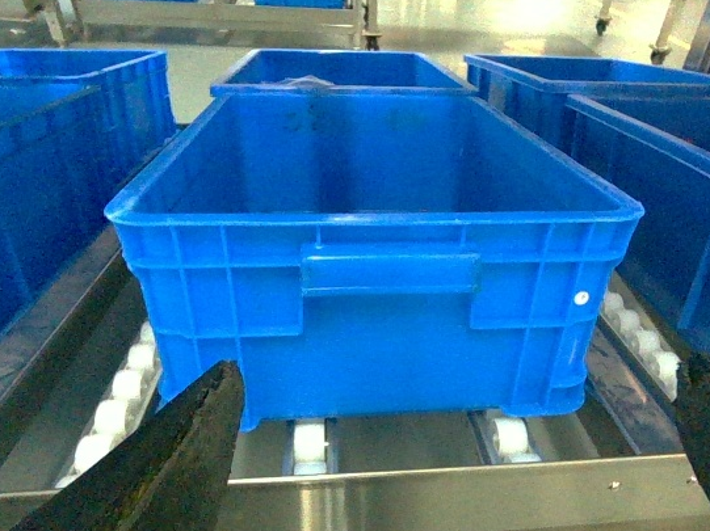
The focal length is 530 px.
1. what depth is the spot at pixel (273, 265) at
About 306 mm.
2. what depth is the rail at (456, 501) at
About 336 mm.
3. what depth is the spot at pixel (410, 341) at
About 344 mm.
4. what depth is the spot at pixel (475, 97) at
About 696 mm.
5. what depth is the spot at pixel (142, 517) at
About 68 mm.
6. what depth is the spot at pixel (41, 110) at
About 573 mm.
